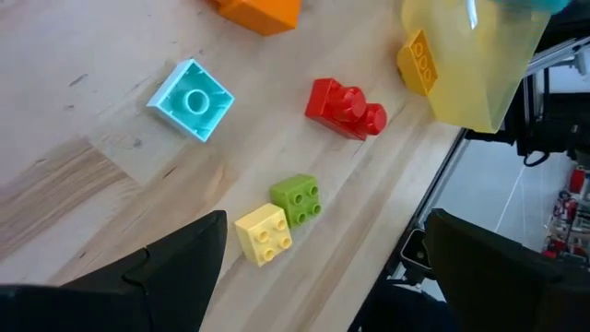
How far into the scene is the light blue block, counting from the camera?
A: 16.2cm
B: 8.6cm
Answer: A: 16.2cm
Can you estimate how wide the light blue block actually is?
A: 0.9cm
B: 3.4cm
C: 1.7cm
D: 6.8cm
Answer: B: 3.4cm
